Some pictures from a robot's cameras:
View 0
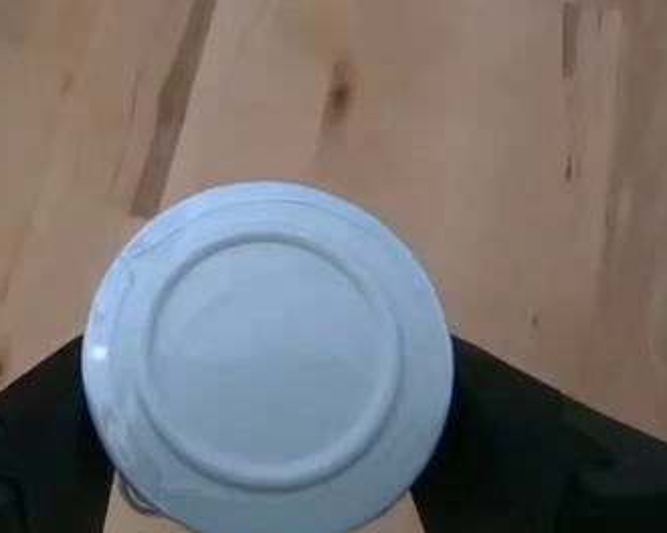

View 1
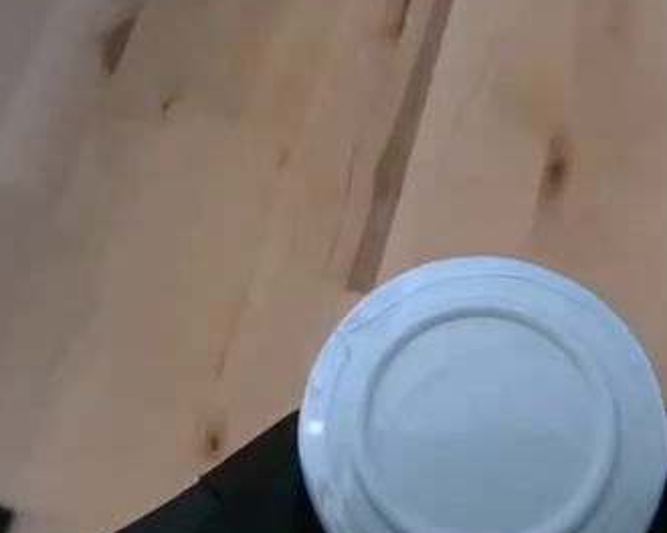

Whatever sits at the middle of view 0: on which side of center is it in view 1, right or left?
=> Right
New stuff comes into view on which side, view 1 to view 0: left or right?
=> Right
